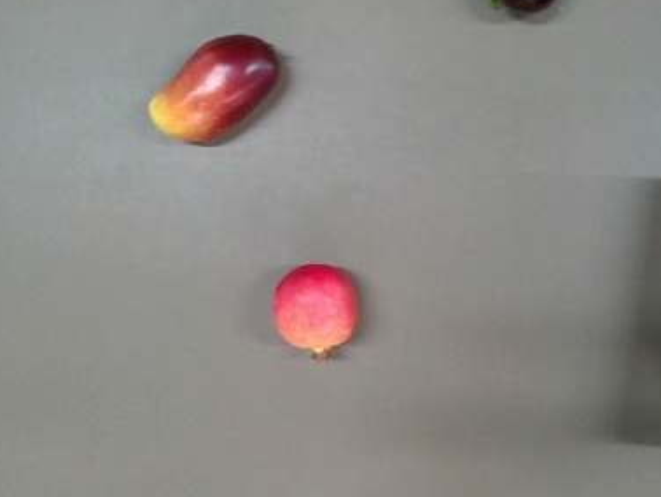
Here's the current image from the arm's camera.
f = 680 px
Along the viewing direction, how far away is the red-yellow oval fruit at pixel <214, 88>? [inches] About 23.4 inches
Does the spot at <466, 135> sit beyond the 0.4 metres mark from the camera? Yes
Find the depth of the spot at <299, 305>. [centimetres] About 58.5 centimetres
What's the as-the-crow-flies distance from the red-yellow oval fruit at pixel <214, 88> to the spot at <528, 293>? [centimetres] About 33.7 centimetres
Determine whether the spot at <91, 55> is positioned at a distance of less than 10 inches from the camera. No
